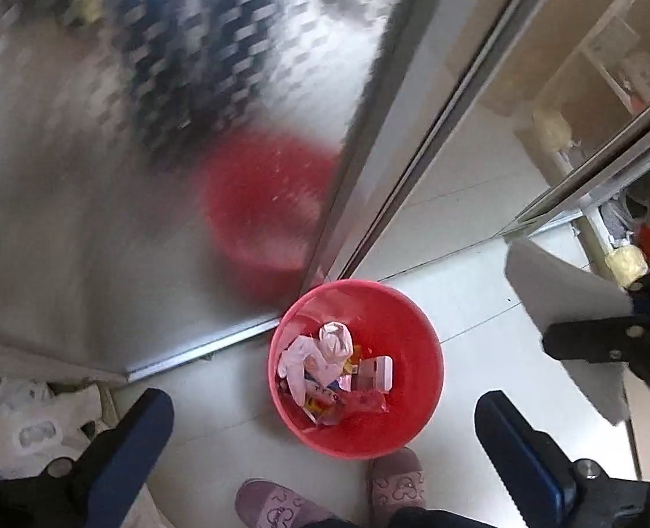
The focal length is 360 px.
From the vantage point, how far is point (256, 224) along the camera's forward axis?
0.728 feet

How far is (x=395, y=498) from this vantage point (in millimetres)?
481

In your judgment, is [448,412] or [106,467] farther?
[448,412]

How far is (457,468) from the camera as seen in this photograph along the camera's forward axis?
0.56 m

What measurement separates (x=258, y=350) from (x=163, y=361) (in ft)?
0.53

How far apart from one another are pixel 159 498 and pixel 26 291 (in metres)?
0.48

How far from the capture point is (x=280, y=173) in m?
0.18

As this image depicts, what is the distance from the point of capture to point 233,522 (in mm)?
456

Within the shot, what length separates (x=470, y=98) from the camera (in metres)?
0.17

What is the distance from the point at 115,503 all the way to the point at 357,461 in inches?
22.12

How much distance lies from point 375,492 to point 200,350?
1.199 feet

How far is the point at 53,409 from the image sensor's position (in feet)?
1.02

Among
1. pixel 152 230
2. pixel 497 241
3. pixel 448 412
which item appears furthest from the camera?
pixel 497 241

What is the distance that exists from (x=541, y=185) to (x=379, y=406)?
1.322ft

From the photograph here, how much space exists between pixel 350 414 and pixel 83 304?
40.0 centimetres

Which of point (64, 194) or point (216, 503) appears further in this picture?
point (216, 503)

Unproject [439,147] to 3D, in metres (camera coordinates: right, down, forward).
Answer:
(0.073, -0.075, 0.211)

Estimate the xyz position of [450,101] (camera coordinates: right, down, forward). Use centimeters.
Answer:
(6.6, -8.7, 16.7)

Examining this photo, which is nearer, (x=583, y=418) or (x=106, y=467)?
(x=106, y=467)

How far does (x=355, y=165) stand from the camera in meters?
0.20

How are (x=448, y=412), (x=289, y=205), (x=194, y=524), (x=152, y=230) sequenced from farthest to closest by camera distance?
(x=448, y=412), (x=194, y=524), (x=289, y=205), (x=152, y=230)

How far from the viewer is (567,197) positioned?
1.942ft

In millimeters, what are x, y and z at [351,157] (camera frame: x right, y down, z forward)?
(15, -59, 190)
